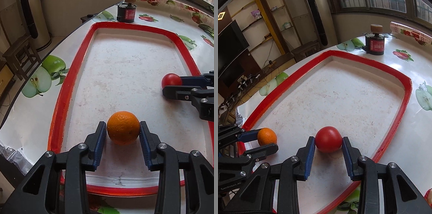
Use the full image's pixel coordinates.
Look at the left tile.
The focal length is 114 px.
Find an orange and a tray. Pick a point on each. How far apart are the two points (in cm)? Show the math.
Orange: pixel (123, 127), depth ≈ 10.1 cm
Tray: pixel (59, 103), depth ≈ 11.3 cm
Difference across the image ≈ 7.4 cm
Depth difference = 11.3 − 10.1 = 1.2 cm
Distance = √(difference across the image² + depth difference²) = √(7.4² + 1.2²) = 7.5 cm
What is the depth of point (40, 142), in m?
0.110
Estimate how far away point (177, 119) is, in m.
0.145
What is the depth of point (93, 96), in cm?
15.3
